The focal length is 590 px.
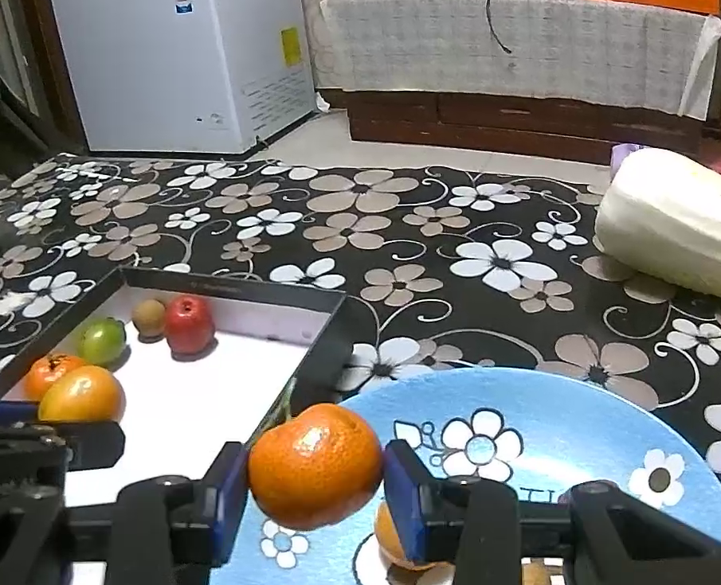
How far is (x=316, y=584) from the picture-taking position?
0.220 m

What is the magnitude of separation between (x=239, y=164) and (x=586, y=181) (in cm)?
123.6

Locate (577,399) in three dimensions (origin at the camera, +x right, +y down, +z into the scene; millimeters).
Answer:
(102, 49, 261)

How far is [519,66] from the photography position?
1623 millimetres

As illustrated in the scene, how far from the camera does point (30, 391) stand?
30.4cm

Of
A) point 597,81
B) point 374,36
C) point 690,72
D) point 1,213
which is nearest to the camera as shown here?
point 1,213

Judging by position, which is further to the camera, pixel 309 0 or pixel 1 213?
pixel 309 0

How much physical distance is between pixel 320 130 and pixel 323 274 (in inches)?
71.96

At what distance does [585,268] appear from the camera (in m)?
0.410

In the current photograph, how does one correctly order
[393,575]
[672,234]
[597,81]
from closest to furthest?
[393,575] → [672,234] → [597,81]

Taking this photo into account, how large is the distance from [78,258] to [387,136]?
5.233 ft

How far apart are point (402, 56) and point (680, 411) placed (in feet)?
5.530

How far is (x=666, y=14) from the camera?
1332 mm

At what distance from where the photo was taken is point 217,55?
1.774 m

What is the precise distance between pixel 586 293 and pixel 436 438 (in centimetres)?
17.5

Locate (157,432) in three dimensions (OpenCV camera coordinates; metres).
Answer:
(-0.111, 0.077, 0.307)

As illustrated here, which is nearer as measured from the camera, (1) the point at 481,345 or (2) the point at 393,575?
(2) the point at 393,575

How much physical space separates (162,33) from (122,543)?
2051mm

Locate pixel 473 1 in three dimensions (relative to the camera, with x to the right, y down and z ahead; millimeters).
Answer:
(342, -849, 1561)

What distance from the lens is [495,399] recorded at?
0.908 ft

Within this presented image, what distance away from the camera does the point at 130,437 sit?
30.6cm

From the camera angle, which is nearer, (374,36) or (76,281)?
(76,281)

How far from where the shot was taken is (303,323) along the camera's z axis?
354 mm
